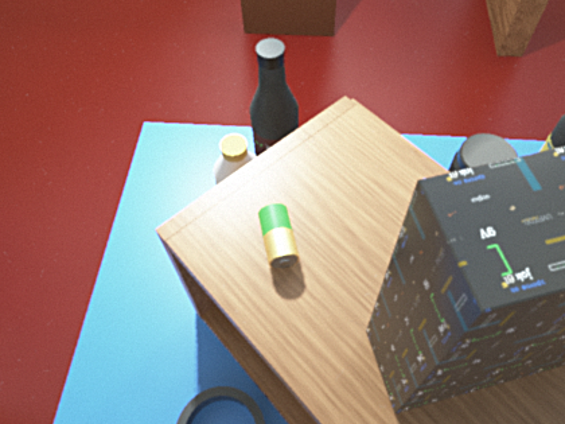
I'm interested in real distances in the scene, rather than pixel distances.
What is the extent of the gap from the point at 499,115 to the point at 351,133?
1.253m

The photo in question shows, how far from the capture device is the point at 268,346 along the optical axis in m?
0.394

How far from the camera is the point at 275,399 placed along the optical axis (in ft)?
1.828

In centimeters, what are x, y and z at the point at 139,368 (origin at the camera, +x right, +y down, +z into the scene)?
(-16.6, 18.1, 59.4)

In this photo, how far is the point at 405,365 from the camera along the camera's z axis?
1.010ft

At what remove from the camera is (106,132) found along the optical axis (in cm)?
158.2

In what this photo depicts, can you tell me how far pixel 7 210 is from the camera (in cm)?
144.2

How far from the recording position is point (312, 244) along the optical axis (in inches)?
17.28

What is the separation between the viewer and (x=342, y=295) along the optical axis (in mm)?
414

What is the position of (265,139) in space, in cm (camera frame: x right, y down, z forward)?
(-2.1, -8.9, 62.0)

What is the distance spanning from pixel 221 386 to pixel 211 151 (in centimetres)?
34.7

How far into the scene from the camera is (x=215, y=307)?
61.3cm

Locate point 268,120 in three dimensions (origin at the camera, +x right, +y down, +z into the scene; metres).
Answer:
(-0.017, -0.107, 0.593)

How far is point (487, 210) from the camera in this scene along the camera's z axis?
21.1 centimetres
